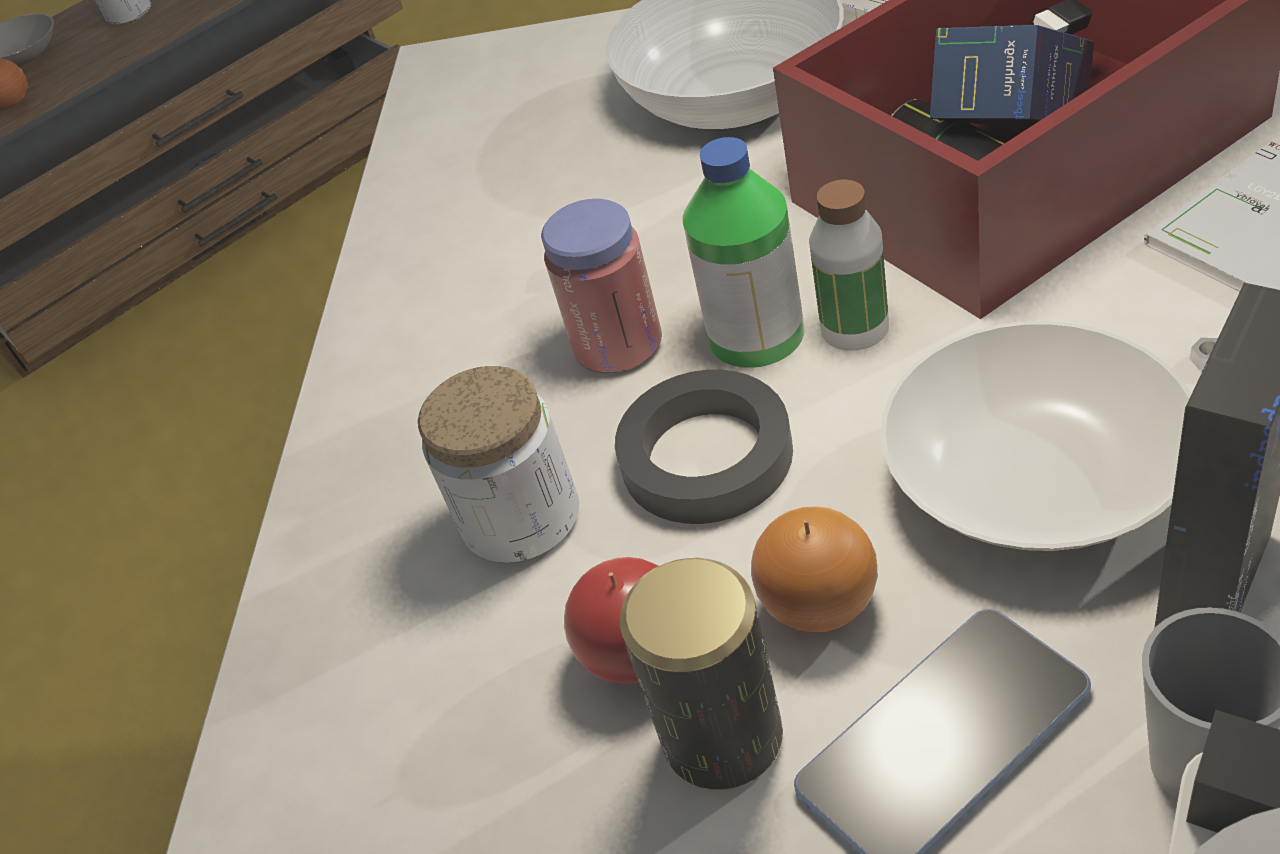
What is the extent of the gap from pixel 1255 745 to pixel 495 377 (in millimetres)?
484

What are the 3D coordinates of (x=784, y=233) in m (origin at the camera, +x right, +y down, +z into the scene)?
(0.093, -0.124, 0.856)

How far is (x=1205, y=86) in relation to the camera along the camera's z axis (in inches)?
36.16

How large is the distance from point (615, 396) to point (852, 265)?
0.187m

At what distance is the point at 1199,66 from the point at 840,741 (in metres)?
0.532

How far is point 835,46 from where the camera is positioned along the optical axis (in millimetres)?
960

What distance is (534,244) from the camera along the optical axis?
1.063 m

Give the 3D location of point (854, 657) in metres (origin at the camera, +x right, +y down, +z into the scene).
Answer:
(0.120, 0.129, 0.743)

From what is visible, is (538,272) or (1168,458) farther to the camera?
(538,272)

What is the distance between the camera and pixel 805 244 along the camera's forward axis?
0.997 meters

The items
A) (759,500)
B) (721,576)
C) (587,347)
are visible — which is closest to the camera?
(721,576)

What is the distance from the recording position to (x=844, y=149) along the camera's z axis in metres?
0.931

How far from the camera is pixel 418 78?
4.199 feet

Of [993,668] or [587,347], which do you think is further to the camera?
[587,347]

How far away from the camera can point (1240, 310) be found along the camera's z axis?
624mm

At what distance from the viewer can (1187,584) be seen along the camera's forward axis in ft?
2.209

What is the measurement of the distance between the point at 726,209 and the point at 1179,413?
0.972 ft
